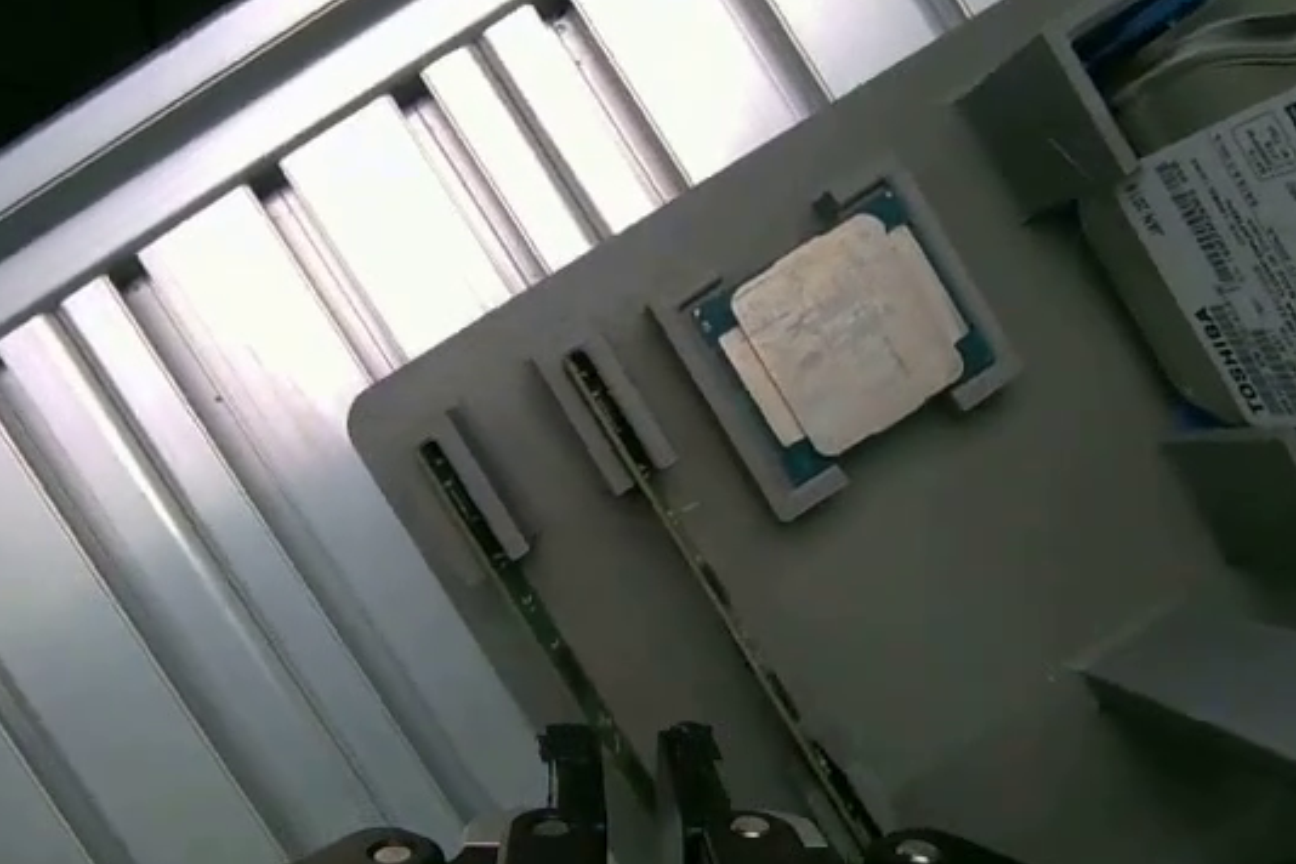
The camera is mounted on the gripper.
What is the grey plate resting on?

It is resting on a shiny silver metal surface with long grooves.

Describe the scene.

A grey plate with raised holders carries a processor, two thin circuit boards standing on edge, and a Toshiba drive at the right. The plate rests on a shiny, grooved metal surface. Black gripper fingers reach in from the bottom edge.

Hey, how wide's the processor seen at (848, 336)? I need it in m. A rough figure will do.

0.05 m

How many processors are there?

One

